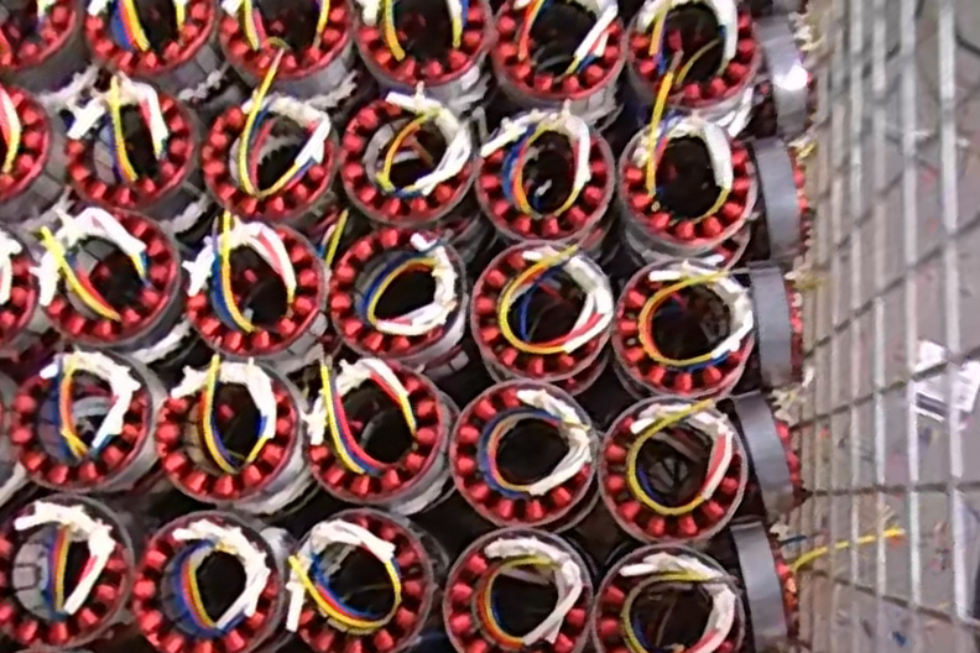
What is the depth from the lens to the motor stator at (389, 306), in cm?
58.7
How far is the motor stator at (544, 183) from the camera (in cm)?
60.8
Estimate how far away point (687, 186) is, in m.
0.581
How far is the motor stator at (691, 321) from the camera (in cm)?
59.7
